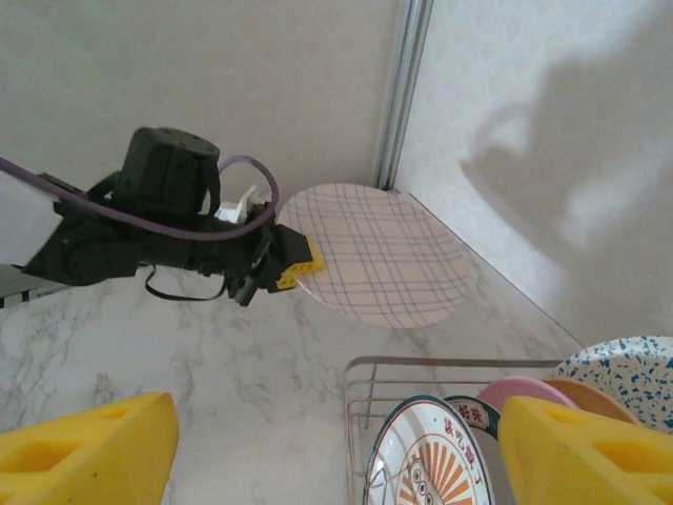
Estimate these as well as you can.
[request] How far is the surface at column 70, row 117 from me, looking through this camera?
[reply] 51.5 centimeters
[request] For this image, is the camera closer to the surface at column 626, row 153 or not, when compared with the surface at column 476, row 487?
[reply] No
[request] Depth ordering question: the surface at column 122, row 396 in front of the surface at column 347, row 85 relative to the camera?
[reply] Yes
